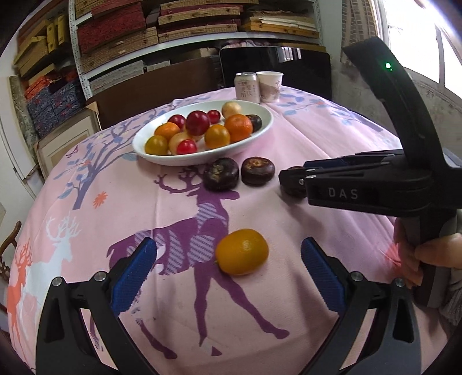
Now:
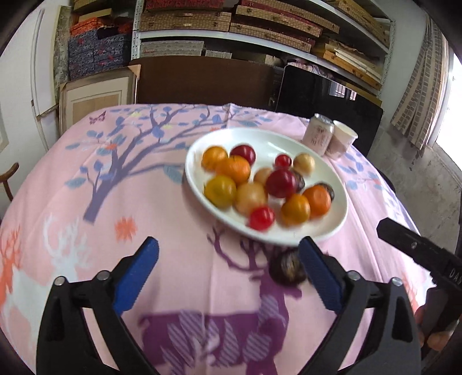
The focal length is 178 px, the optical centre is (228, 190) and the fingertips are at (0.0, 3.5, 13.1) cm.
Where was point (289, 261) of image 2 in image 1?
[214, 169]
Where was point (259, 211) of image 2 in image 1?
[181, 144]
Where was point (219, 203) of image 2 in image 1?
[155, 153]
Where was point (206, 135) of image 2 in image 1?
[148, 123]
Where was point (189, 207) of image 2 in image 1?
[142, 170]
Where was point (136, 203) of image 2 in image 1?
[105, 183]
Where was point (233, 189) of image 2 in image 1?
[164, 142]
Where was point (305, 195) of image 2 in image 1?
[224, 124]
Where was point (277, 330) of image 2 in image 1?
[218, 228]
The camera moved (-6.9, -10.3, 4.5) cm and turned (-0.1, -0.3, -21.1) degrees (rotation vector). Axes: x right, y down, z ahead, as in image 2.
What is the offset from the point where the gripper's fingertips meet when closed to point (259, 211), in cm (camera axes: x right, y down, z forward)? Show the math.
Match in image 1: (181, 144)
Lens distortion: small
Without the rotation = (181, 144) rotated by (0.1, 0.3, 21.1) degrees = (202, 130)
Parallax in y = 130 - 211 = -81 px
Pixels from centre = 130 - 190 = -60 px
Depth = (focal length * move down - pixels from centre * move ahead) / parallax = (178 * (-10.3) - (-60) * 4.5) / (-81) = (-1833.4 - (-270)) / (-81) = -1563.4 / (-81) = 19.3 cm
Right of the camera = (x - centre x) * depth / focal length = (259 - 228) * 19.3 / 178 = 3.4 cm
Down from the camera = (y - centre y) * depth / focal length = (211 - 190) * 19.3 / 178 = 2.3 cm
Offset = (right, down, depth) - fingertips = (3.4, 2.3, 19.3) - (0.0, 3.5, 13.1) = (3.4, -1.2, 6.2) cm
Is that point where the fingertips would close? no
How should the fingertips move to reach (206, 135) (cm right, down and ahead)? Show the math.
Match in image 1: (148, 123)
Lens distortion: too large to triangulate
Depth: about 29.3 cm
Right of the camera: about -3.7 cm
Down from the camera: about -9.4 cm
Offset = (right, down, depth) - fingertips = (-3.7, -9.4, 29.3) - (0.0, 3.5, 13.1) = (-3.7, -12.9, 16.2) cm
Is that point where the fingertips would close? no
